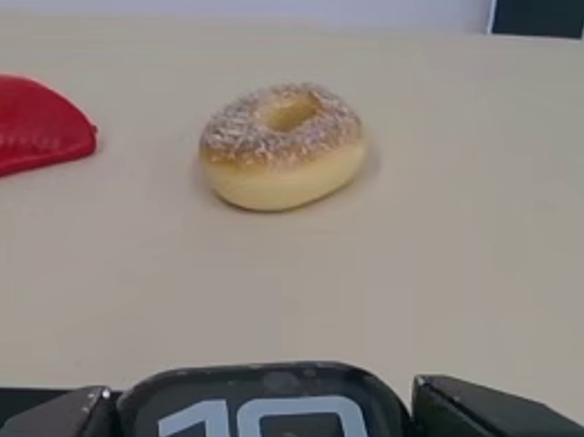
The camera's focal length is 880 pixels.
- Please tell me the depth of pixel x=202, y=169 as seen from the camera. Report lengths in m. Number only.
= 0.465
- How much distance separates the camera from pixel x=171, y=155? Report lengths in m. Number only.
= 0.507
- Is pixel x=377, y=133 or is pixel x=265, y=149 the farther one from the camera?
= pixel x=377, y=133
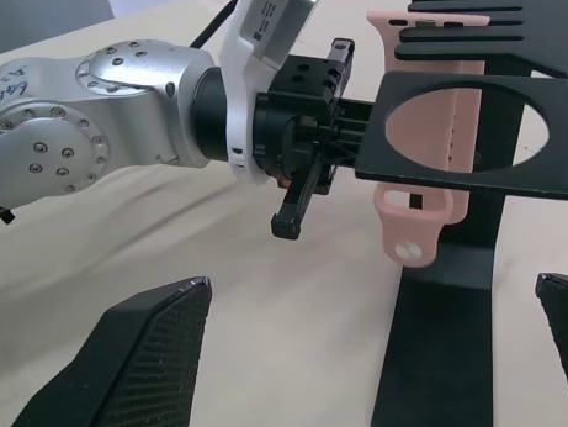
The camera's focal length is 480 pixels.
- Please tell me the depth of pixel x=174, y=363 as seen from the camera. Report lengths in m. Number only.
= 0.081
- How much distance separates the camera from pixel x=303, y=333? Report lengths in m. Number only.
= 0.262
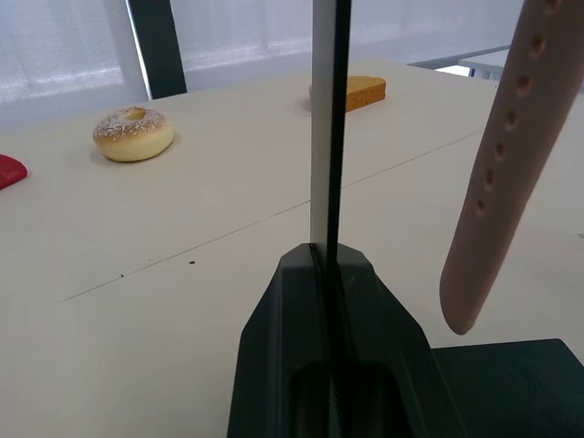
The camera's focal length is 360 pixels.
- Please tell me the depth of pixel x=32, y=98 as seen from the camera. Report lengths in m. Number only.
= 0.619
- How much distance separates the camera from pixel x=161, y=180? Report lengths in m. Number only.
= 0.334
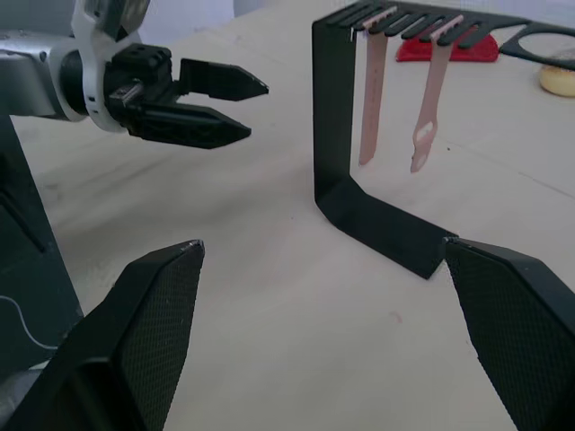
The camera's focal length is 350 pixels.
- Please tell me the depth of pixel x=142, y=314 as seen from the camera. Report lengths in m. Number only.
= 0.062
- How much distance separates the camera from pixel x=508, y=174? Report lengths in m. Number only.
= 0.351
